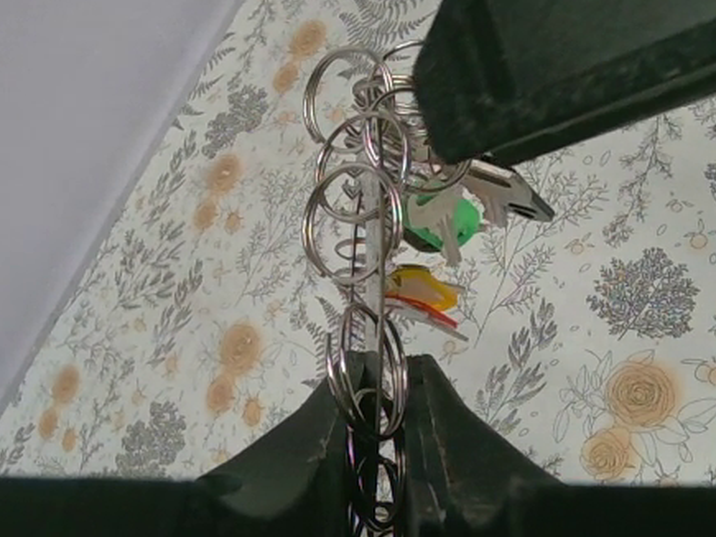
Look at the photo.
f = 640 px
What depth does the camera see the spot at (570, 104) at in centimeters? Round it.
Answer:
7
Guess how far the spot at (51, 60) is from the lens. In centimeters, please. Round it.
Answer:
60
For the spot at (706, 466) and the spot at (590, 65), whose distance to the camera is larger?
Answer:
spot at (706, 466)
Kindly provide the distance between the spot at (590, 65) and the spot at (657, 226). In centimeters, please. Round it.
Answer:
36
Any idea how far the spot at (672, 157) is from the spot at (51, 60) in centimeters? Round it.
Answer:
53
Quick one: depth of the spot at (672, 157) in centimeters? Round it.
Answer:
39
